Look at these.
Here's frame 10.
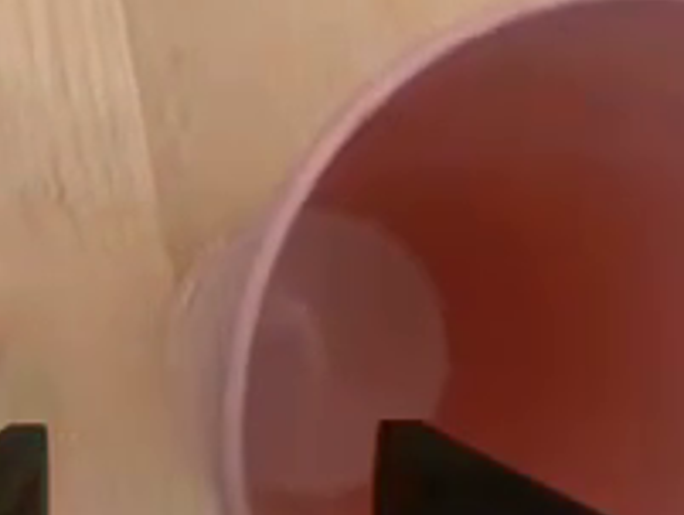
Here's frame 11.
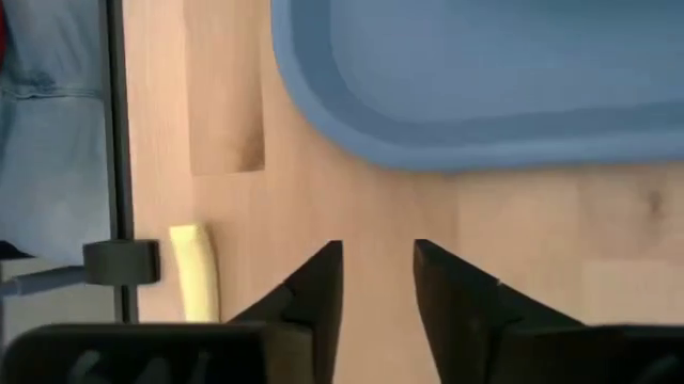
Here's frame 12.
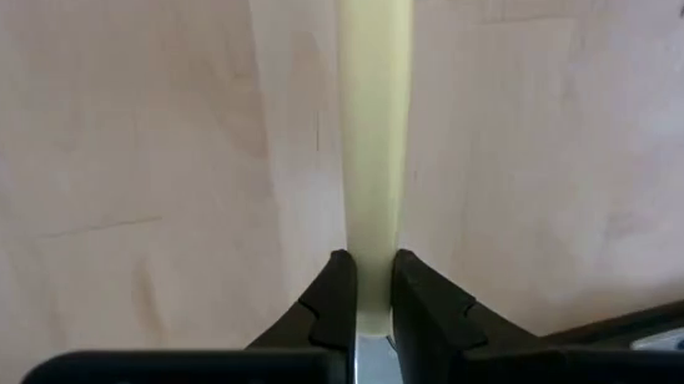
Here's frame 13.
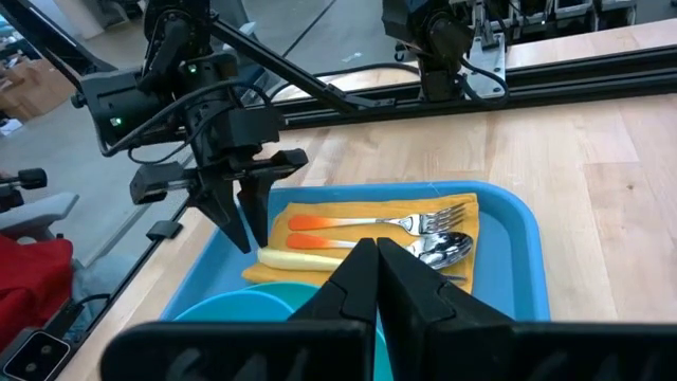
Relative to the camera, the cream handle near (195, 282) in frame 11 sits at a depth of 194 millimeters.
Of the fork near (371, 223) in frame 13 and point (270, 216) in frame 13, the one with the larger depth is point (270, 216) in frame 13.
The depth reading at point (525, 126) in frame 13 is 417 millimeters.
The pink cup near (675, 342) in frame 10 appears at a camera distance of 160 millimeters.
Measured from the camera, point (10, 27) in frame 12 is 129 millimeters away.
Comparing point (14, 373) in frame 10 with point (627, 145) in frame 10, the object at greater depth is point (14, 373) in frame 10.
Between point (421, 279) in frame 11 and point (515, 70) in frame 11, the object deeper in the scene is point (515, 70) in frame 11.
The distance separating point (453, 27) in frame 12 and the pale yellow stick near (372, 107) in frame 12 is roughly 112 millimeters.
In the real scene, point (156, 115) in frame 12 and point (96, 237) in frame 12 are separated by 59 millimeters, point to point.
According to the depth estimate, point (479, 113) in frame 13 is 462 millimeters from the camera.
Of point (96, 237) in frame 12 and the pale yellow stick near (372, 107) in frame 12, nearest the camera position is the pale yellow stick near (372, 107) in frame 12.
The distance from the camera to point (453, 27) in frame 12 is 171 millimeters.
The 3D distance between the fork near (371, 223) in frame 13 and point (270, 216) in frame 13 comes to 142 millimeters.
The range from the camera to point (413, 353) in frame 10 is 212 millimeters.
